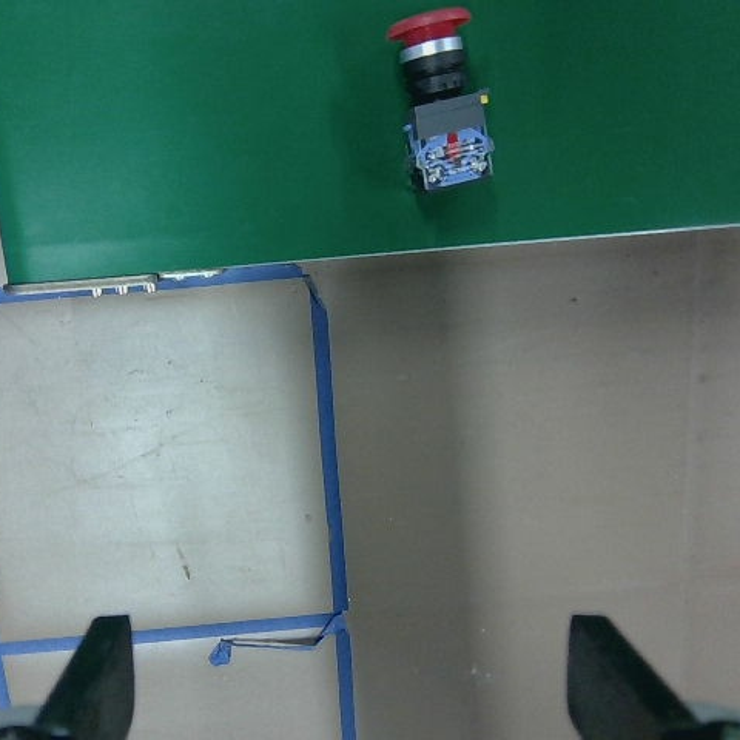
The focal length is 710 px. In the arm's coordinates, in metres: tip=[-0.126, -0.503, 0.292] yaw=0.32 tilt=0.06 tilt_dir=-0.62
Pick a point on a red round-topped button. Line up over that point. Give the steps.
Red round-topped button: at (437, 23)
Spot straight below the gripper: (309, 389)
Error right in the image ≈ 0.056 m
Error up in the image ≈ 0.186 m
Image right, in the arm's axes = (cos(yaw), sin(yaw)) = (cos(0.32), sin(0.32)) = (0.949, 0.315)
Image up, in the arm's axes = (-sin(yaw), cos(yaw)) = (-0.315, 0.949)
Move = error right * image right + error up * image up = 0.056 * (0.949, 0.315) + 0.186 * (-0.315, 0.949) = (-0.005, 0.194) m
New position = tip + move = (-0.126, -0.503) + (-0.005, 0.194) = (-0.131, -0.309) m
Distance to move = sqrt((-0.005)^2 + 0.194^2) = 0.194 m
Already lined up (within 0.02 m)? 0.194 >= 0.02, so no
